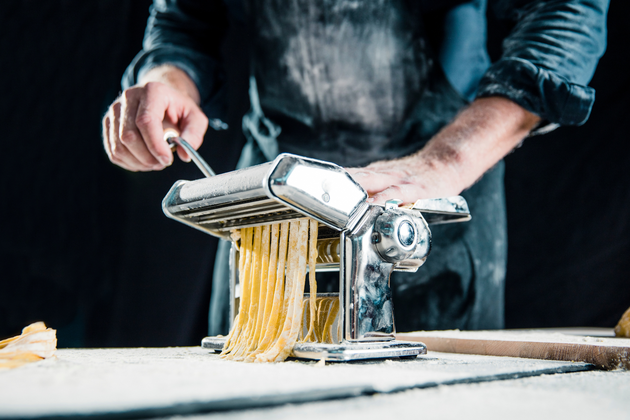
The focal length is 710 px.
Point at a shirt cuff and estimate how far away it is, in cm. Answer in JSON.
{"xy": [538, 90], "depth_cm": 69.5}
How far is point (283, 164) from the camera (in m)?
0.457
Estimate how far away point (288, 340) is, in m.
0.502
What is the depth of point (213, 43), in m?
0.958
